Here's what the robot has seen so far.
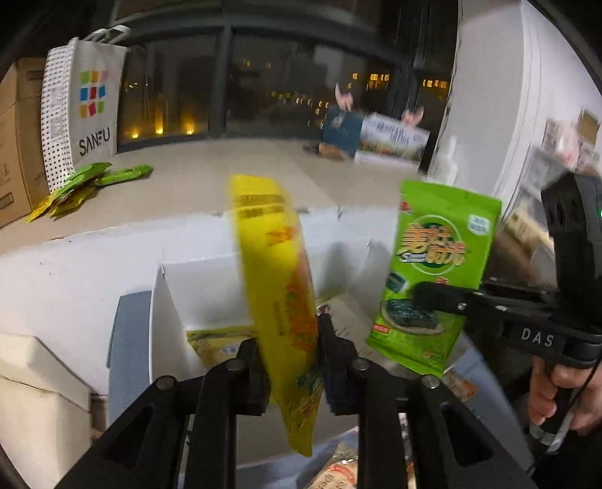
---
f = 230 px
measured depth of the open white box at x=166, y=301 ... 22.1 centimetres
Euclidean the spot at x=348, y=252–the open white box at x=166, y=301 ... 23.8 centimetres
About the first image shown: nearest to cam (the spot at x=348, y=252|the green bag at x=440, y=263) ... The green bag at x=440, y=263
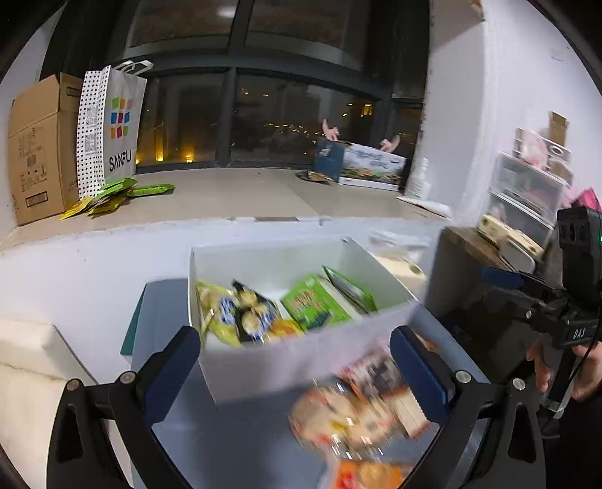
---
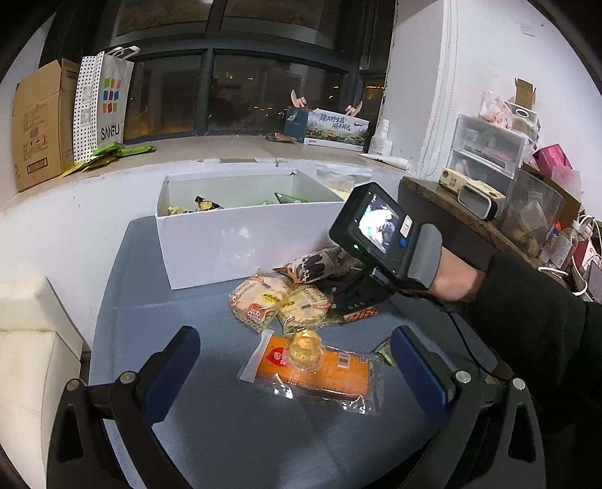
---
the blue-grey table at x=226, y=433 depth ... 16.8 centimetres
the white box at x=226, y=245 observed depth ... 30.4 centimetres
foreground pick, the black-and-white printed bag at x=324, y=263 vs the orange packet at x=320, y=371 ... The orange packet
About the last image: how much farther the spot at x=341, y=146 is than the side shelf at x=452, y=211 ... 33.1 centimetres
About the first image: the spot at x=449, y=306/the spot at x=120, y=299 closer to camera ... The spot at x=449, y=306
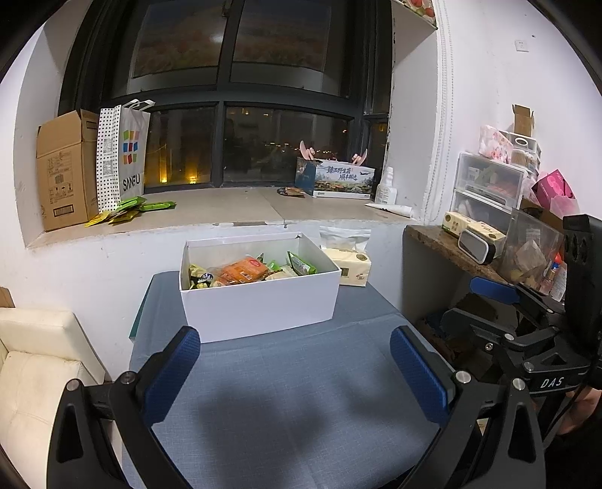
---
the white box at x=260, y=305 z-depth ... 38.1 centimetres
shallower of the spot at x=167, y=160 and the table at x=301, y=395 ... The table at x=301, y=395
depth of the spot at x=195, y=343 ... 10.3 centimetres
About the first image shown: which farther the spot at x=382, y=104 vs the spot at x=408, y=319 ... The spot at x=382, y=104
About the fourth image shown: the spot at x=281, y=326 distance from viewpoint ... 42.4 centimetres
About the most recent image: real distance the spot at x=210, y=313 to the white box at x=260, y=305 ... 8.4 centimetres
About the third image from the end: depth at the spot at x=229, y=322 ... 29.2 centimetres
